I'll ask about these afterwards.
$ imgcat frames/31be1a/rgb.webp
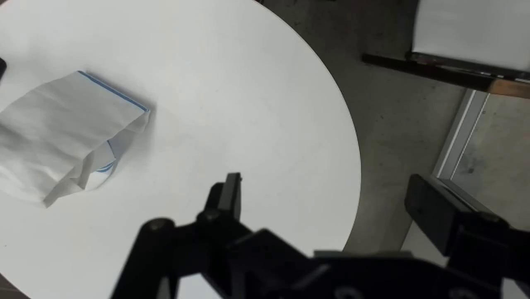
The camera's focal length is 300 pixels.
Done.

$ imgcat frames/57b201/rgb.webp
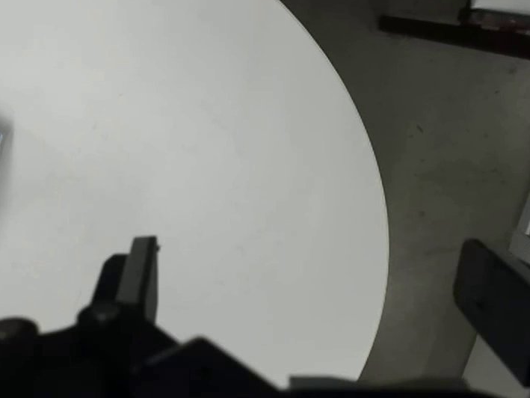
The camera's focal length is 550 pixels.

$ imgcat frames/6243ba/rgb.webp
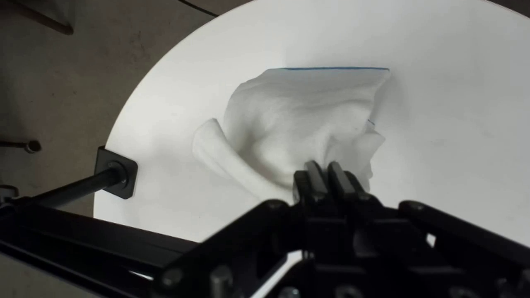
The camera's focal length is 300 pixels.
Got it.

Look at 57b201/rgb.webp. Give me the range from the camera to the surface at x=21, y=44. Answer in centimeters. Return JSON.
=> {"estimate_cm": 54.1}
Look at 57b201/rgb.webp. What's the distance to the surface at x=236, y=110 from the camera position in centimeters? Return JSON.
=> {"estimate_cm": 58.5}
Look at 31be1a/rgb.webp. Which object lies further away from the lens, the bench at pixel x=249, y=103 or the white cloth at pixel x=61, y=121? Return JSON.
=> {"estimate": "bench"}
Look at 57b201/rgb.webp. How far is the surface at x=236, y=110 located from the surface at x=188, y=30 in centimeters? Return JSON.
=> {"estimate_cm": 9.6}
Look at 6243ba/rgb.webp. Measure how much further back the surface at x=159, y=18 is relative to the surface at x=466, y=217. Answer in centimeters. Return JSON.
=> {"estimate_cm": 86.7}
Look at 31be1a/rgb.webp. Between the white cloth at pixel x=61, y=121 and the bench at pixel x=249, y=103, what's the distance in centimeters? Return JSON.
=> {"estimate_cm": 30.6}
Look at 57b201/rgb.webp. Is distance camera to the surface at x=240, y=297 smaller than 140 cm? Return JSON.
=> {"estimate": true}
